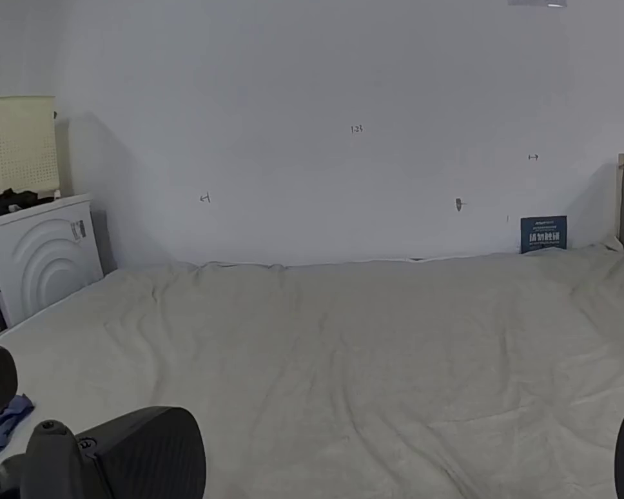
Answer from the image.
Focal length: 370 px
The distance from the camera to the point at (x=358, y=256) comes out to 1326 mm.
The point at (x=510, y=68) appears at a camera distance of 997 mm.
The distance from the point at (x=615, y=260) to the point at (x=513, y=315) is 485 mm.
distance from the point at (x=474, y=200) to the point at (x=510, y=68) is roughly 485 mm
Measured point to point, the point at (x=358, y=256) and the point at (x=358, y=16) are 868 mm apart.
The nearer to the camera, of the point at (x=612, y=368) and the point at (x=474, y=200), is the point at (x=612, y=368).
